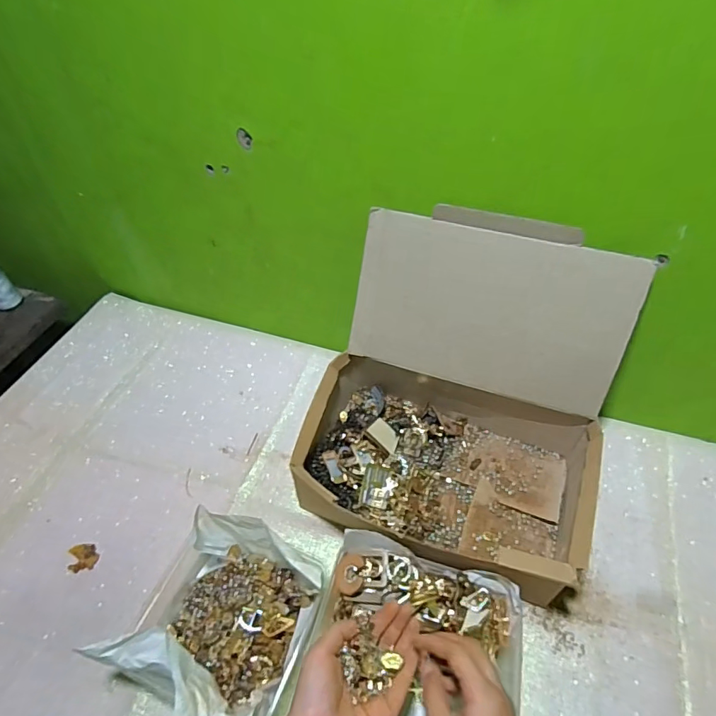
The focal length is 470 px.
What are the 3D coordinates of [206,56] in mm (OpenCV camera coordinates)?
(-159, -317, 495)

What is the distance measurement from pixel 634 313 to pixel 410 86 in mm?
327

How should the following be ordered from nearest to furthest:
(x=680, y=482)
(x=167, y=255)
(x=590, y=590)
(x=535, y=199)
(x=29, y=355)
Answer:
(x=535, y=199) → (x=590, y=590) → (x=680, y=482) → (x=167, y=255) → (x=29, y=355)

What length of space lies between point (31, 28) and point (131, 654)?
67.8cm

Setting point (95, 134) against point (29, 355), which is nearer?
point (95, 134)

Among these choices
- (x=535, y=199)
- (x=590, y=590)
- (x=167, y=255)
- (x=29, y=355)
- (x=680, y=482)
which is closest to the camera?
(x=535, y=199)

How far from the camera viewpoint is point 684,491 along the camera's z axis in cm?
60.1

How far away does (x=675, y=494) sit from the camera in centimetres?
59.9

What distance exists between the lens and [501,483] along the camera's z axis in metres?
0.604

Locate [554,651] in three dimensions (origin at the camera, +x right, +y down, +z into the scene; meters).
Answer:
(0.207, 0.310, 0.496)

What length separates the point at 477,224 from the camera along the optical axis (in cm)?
51.9

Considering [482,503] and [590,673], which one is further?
[482,503]

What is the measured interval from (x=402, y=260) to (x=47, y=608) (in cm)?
57.3

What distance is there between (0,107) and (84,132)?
0.413 ft

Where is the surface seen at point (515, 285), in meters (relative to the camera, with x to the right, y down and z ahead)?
(0.179, -0.082, 0.534)

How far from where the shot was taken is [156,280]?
80.7 cm

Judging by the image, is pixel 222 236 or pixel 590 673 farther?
pixel 222 236

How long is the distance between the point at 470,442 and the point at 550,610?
21.7cm

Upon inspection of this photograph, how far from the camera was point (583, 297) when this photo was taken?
514 millimetres

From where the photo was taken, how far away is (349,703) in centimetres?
37.3

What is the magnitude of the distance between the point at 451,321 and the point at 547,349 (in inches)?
4.53

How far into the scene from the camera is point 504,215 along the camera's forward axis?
19.75 inches

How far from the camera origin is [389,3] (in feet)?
1.347
